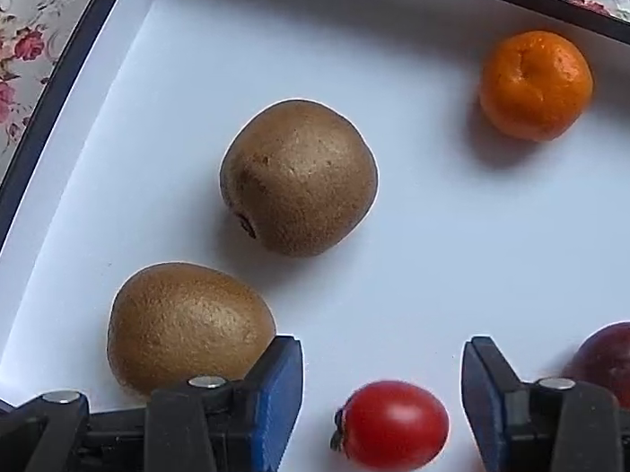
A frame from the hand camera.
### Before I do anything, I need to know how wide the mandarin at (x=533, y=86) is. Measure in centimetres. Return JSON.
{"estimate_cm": 4.1}

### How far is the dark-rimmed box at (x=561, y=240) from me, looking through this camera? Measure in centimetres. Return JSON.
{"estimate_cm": 25.4}

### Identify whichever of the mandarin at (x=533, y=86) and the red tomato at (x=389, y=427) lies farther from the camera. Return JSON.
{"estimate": "mandarin"}

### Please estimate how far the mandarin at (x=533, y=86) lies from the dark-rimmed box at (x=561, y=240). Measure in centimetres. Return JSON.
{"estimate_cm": 6.1}

